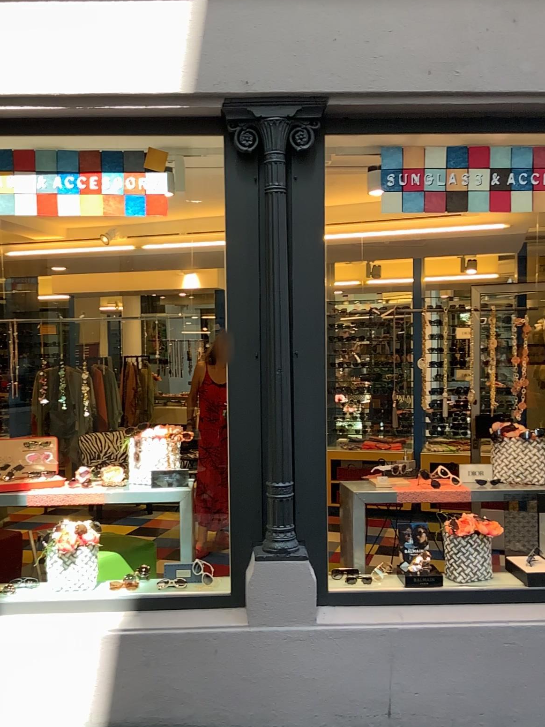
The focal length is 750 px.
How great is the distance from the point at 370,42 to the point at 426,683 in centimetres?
281

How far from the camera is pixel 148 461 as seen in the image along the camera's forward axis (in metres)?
3.96

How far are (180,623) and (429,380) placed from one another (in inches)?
71.5

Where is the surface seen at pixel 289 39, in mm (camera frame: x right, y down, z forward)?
(70, -1366, 3203)

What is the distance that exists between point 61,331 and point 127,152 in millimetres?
1080

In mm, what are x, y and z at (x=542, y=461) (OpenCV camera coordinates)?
(1449, 528, 4049)

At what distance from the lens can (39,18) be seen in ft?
10.3

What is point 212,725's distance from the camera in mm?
3288

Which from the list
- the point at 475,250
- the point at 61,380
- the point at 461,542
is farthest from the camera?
the point at 475,250

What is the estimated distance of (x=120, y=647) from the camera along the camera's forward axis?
3.26 meters

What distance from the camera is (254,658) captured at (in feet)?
10.8

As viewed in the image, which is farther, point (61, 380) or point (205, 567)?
point (61, 380)

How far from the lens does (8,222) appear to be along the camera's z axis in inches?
133

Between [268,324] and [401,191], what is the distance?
33.7 inches

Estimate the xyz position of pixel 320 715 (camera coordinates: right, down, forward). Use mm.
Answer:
(217, 1570, 3318)

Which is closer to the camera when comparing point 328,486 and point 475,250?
point 328,486

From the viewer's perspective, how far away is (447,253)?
16.5 feet

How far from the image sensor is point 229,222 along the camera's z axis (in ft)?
11.2

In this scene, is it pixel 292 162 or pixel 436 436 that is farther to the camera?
pixel 436 436

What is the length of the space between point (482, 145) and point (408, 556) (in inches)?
78.2

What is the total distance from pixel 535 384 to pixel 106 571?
7.99 feet

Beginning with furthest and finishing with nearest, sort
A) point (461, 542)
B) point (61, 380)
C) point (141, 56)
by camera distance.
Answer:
point (61, 380)
point (461, 542)
point (141, 56)

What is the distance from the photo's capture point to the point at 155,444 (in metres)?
3.99
